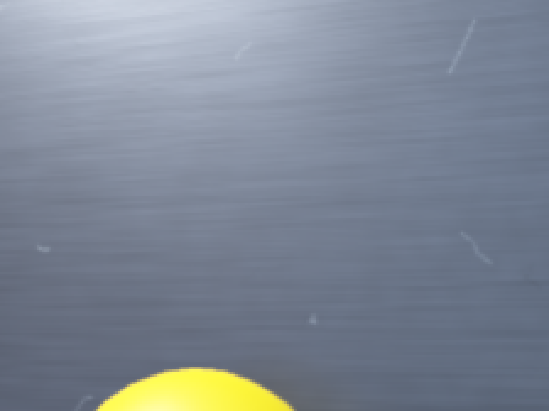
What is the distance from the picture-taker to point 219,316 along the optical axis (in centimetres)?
25.4

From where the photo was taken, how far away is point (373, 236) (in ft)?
0.826

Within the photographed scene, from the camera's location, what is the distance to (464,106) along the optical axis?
0.258 metres

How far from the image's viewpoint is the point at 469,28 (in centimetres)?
26.6

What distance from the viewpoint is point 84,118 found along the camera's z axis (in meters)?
0.287

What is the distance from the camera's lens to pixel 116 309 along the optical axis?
263 millimetres
